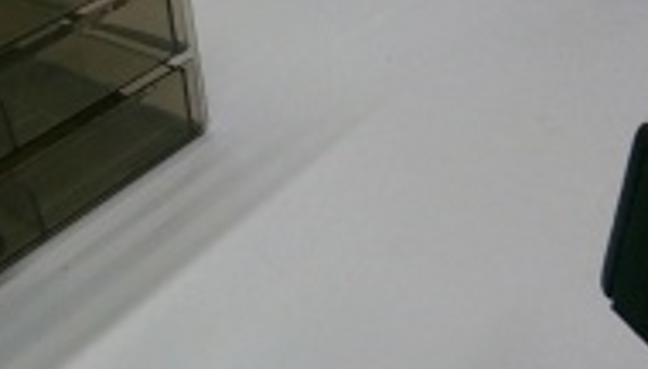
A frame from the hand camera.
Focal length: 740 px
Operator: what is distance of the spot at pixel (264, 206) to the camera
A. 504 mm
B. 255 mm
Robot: B
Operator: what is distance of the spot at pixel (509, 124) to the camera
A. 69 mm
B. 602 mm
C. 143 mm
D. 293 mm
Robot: D
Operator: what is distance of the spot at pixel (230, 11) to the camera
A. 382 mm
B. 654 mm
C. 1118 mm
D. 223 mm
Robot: A
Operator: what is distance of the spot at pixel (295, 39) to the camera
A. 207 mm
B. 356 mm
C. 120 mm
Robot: B
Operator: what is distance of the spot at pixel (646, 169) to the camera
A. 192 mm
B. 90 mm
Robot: B
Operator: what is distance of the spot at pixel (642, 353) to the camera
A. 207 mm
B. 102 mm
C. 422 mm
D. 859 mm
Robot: A
